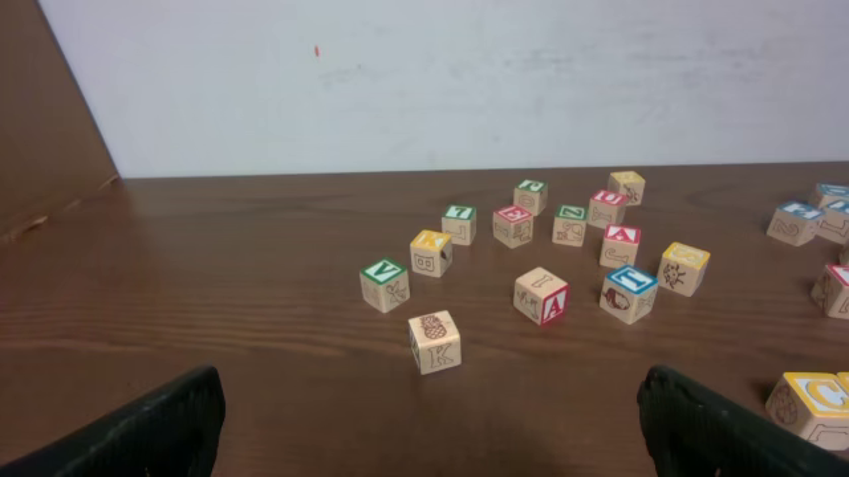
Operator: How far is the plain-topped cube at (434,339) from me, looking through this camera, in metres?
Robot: 0.294 m
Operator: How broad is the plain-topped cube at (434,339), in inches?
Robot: 1.3 in
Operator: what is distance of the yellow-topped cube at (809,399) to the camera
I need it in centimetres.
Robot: 23.8 cm
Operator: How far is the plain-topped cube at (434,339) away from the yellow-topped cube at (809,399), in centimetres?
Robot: 21.7 cm
